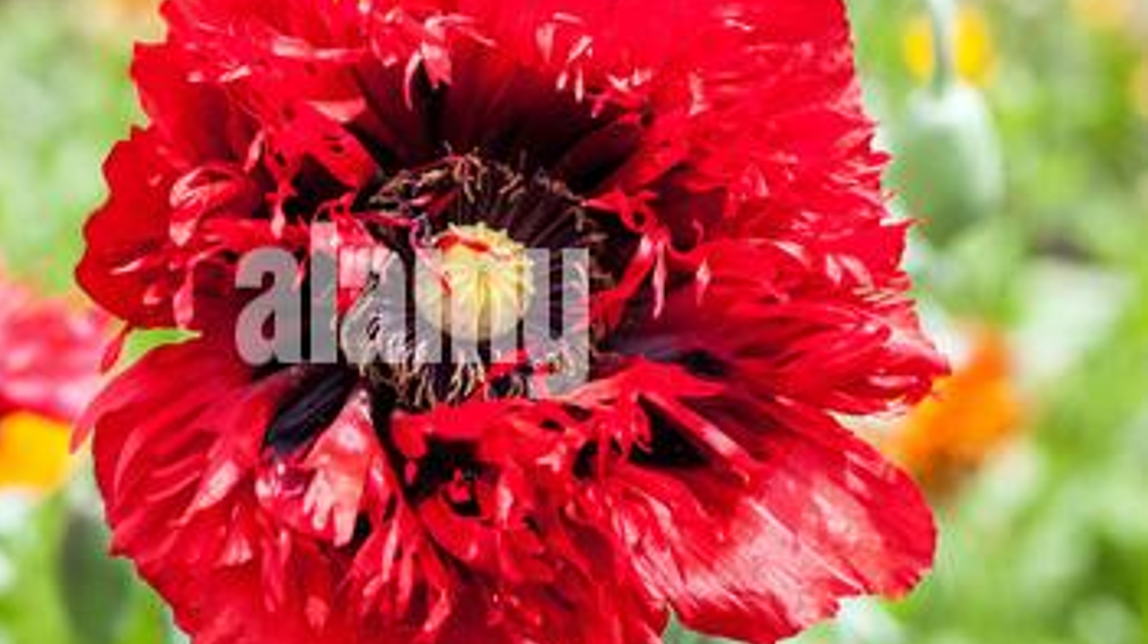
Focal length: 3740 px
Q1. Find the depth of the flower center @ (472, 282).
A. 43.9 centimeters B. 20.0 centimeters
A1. A

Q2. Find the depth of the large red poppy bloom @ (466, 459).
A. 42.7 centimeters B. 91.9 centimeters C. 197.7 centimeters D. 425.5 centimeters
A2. A

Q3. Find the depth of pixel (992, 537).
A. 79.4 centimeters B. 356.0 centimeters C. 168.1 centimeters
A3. A

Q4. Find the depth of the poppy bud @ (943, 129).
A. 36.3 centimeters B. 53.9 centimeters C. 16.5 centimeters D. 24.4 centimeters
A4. B

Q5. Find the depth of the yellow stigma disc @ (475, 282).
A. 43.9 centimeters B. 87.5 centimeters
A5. A

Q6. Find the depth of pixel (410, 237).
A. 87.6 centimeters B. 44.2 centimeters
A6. B

